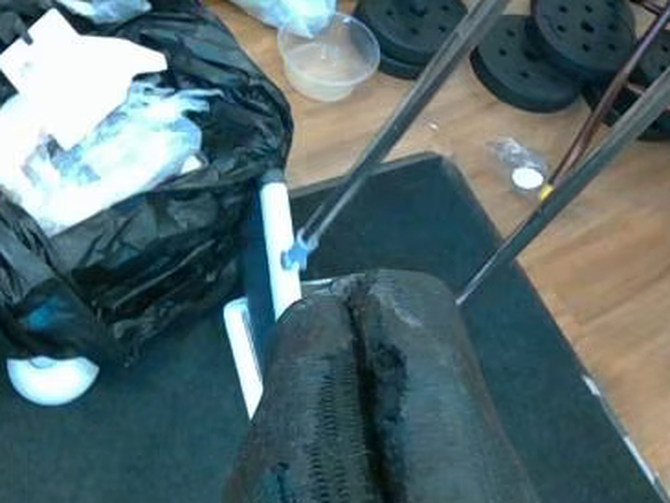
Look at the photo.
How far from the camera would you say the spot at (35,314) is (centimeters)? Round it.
74 cm
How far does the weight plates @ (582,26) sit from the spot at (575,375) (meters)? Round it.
0.66 m
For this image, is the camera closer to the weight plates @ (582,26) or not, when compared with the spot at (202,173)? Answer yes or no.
no
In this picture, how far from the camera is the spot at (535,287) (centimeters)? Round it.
113 cm
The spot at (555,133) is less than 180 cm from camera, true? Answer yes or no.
yes
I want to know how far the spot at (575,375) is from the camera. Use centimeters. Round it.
106 cm
